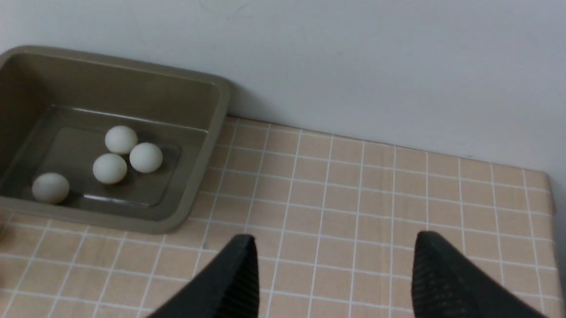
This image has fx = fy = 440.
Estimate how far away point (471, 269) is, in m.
0.094
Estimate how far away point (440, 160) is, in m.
0.654
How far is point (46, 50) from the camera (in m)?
0.581
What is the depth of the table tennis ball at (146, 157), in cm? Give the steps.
Actual size: about 4.0 cm
Endpoints: (146, 142), (146, 172)
Size in pixels = 172 - 142 = 30 px
Depth = focal length * actual size / size in pixels = 440 * 4.0 / 30 = 58.7 cm
